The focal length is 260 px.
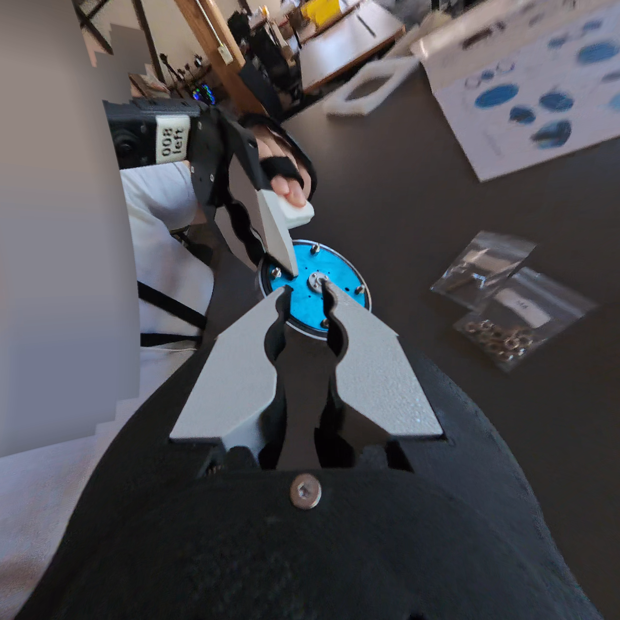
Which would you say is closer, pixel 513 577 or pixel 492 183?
pixel 513 577

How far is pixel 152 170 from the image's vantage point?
1.133ft

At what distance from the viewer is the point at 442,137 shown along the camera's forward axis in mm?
293

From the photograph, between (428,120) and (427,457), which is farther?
(428,120)

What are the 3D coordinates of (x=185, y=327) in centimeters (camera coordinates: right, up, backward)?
(-14.2, -2.0, -29.5)

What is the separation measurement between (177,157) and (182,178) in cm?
16.5

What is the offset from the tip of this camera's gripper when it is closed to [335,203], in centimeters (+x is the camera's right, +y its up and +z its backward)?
(3.3, 11.8, -16.7)

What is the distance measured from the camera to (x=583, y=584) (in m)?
0.11

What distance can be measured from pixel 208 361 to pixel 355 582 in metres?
0.07

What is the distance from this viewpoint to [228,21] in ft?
11.68

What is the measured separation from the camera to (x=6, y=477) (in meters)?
0.17

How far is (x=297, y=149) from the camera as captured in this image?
0.25 metres

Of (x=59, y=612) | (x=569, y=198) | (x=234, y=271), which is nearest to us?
(x=59, y=612)

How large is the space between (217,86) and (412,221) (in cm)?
527.3

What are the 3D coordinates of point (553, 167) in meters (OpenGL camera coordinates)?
(0.198, 0.116, -0.211)

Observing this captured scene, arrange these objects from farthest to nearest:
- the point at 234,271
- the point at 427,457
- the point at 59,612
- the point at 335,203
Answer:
the point at 234,271
the point at 335,203
the point at 427,457
the point at 59,612

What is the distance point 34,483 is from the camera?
6.82 inches

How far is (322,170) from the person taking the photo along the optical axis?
0.38 metres

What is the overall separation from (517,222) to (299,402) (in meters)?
0.22

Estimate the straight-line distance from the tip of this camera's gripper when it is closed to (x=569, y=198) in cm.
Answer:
21.0

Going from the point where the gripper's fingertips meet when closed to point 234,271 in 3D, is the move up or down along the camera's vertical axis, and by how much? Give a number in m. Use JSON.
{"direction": "up", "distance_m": 0.038}

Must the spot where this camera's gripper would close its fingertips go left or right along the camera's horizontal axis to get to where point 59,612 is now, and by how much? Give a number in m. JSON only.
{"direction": "left", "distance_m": 0.034}

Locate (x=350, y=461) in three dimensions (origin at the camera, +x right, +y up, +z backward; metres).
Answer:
(0.026, -0.097, -0.167)

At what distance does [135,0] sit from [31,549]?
6.52 m

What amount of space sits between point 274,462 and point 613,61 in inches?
18.04

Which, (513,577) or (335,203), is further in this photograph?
(335,203)

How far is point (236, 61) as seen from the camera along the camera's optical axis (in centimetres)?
260.4
